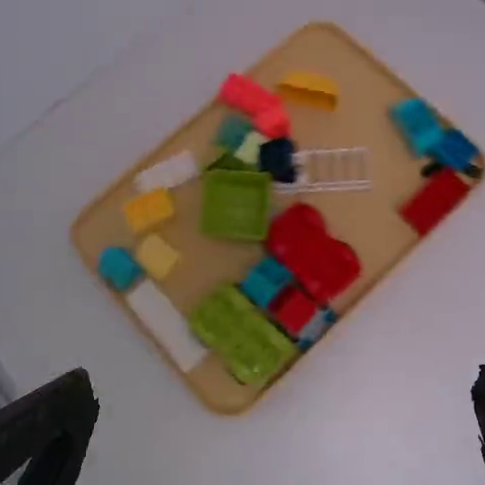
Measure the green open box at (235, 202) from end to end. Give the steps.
Real span: about 6.6 cm
Opposite edges: (234, 241), (237, 171)
Apparent span = sqrt((237 - 234)^2 + (241 - 171)^2) = 70 px
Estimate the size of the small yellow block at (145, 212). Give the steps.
Real span: about 4.9 cm
Opposite edges: (127, 219), (173, 203)
Apparent span = sqrt((173 - 127)^2 + (219 - 203)^2) = 49 px
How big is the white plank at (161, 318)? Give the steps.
Real span: about 10.0 cm
Opposite edges: (135, 286), (198, 363)
Apparent span = sqrt((198 - 135)^2 + (363 - 286)^2) = 99 px
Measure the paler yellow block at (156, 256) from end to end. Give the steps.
Real span: about 4.1 cm
Opposite edges: (142, 242), (170, 270)
Apparent span = sqrt((170 - 142)^2 + (270 - 242)^2) = 40 px
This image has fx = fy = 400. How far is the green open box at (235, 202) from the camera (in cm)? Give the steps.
Distance = focal length * real span / apparent span = 400 * 6.6 / 70 = 37.7 cm
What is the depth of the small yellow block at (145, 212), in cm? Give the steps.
Distance = focal length * real span / apparent span = 400 * 4.9 / 49 = 40.0 cm
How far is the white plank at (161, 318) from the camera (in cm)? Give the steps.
Distance = focal length * real span / apparent span = 400 * 10.0 / 99 = 40.4 cm
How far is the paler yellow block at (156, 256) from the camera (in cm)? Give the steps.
Distance = focal length * real span / apparent span = 400 * 4.1 / 40 = 41.0 cm
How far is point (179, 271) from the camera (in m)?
0.40
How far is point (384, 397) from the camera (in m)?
0.37
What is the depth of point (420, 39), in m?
0.45
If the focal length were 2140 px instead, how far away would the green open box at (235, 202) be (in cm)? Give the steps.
Distance = focal length * real span / apparent span = 2140 * 6.6 / 70 = 201.8 cm
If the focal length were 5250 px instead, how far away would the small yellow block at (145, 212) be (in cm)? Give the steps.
Distance = focal length * real span / apparent span = 5250 * 4.9 / 49 = 525.0 cm
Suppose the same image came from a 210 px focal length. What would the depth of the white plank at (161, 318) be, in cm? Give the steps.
Distance = focal length * real span / apparent span = 210 * 10.0 / 99 = 21.2 cm
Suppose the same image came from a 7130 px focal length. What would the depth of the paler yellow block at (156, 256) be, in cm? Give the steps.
Distance = focal length * real span / apparent span = 7130 * 4.1 / 40 = 730.8 cm
